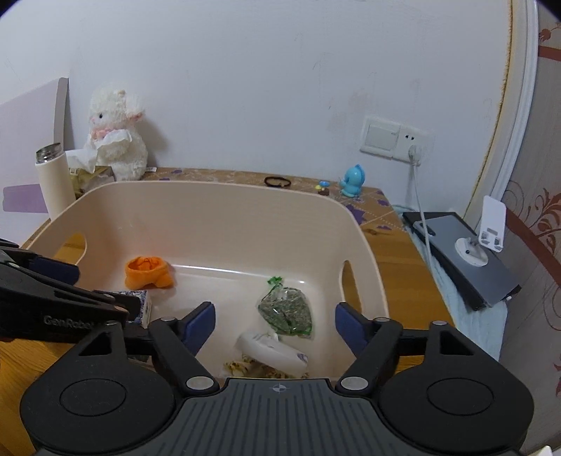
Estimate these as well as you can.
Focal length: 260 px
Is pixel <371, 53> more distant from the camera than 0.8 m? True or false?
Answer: false
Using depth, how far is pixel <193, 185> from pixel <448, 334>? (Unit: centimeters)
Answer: 26.6 cm
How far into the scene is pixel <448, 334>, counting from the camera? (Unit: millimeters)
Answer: 76 mm
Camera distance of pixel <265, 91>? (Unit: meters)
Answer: 0.499 m
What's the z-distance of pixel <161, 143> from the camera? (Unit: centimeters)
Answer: 56.6 cm
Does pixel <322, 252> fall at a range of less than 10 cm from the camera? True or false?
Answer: false
